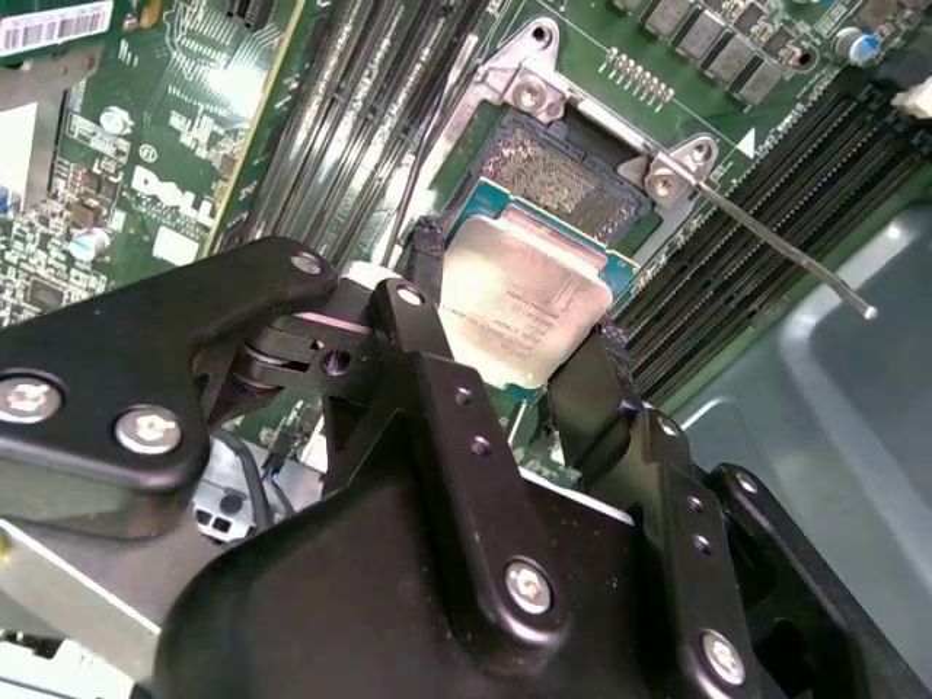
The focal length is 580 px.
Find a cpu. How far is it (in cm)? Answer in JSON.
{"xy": [527, 291], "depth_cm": 14.3}
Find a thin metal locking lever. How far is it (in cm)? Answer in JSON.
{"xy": [787, 248], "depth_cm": 12.8}
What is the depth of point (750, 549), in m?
0.10
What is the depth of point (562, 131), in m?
0.16
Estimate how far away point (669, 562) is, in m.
0.08
